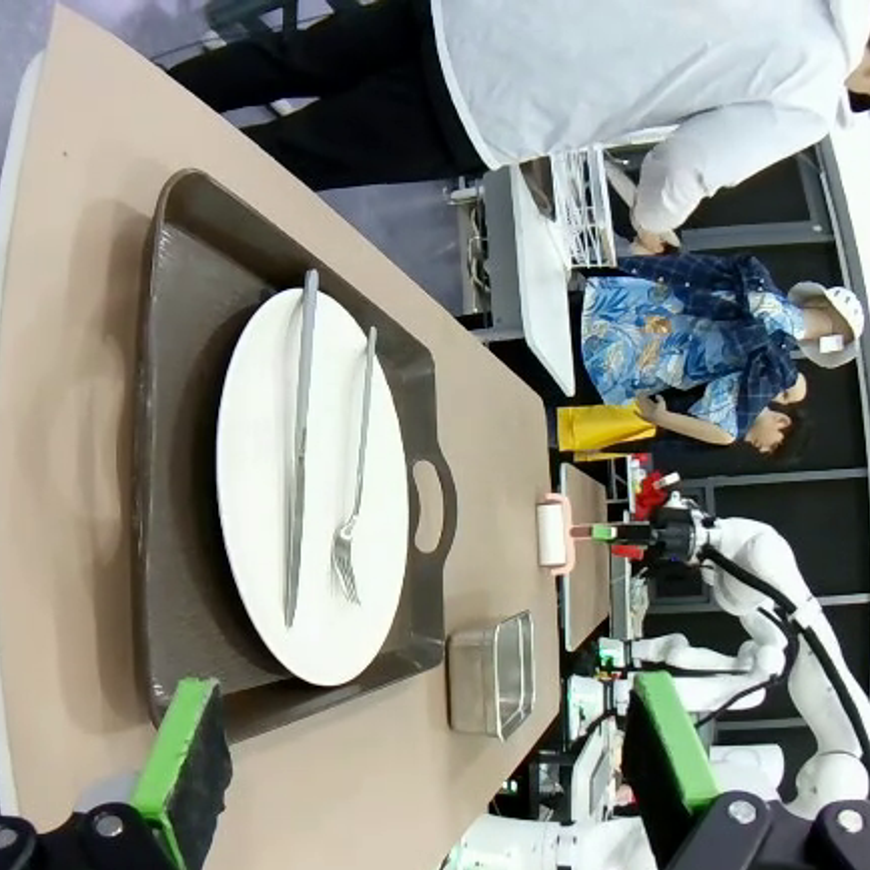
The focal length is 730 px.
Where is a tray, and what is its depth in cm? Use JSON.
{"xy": [215, 259], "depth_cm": 39.6}
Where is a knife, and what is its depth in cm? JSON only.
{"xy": [309, 281], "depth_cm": 44.1}
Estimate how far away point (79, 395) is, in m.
0.297
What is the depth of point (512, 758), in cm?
95.8
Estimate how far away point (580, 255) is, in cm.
192.0
